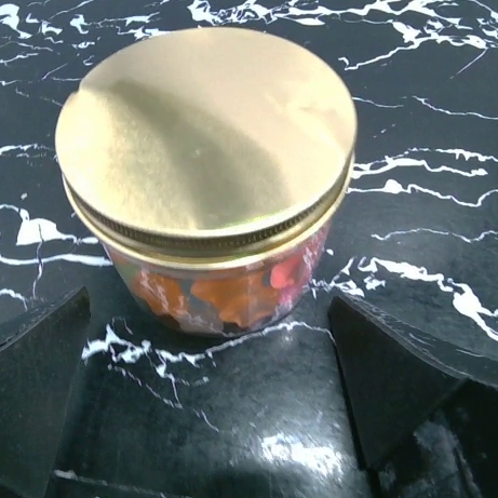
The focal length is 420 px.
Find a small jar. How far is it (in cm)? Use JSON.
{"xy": [206, 138], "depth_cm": 10.8}
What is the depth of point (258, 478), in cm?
12.9
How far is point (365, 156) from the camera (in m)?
0.19
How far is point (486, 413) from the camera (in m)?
0.07
